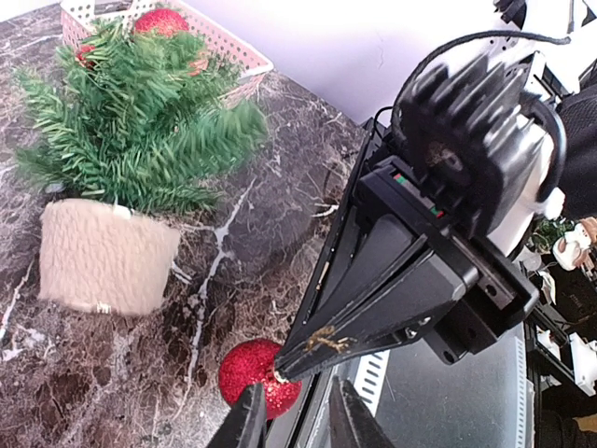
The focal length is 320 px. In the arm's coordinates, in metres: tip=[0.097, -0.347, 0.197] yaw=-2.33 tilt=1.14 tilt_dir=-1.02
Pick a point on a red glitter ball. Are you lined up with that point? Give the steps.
Red glitter ball: at (247, 364)
Where the gripper would land if lowered straight down: (189, 415)
Gap right in the picture ~ 0.003 m
Gap up in the picture ~ 0.023 m
Picture right, in the arm's axes = (cos(yaw), sin(yaw)) = (cos(-2.33), sin(-2.33)) = (-0.688, -0.725)
Picture up, in the arm's axes = (-sin(yaw), cos(yaw)) = (0.725, -0.688)
Move = gap right * picture right + gap up * picture up = 0.003 * (-0.688, -0.725) + 0.023 * (0.725, -0.688) = (0.015, -0.018) m
New position = tip + move = (0.097, -0.347) + (0.015, -0.018) = (0.112, -0.365) m
Distance to move = sqrt(0.015**2 + (-0.018)**2) = 0.023 m
Lined up (within 0.02 m)? 0.023 >= 0.02, so no
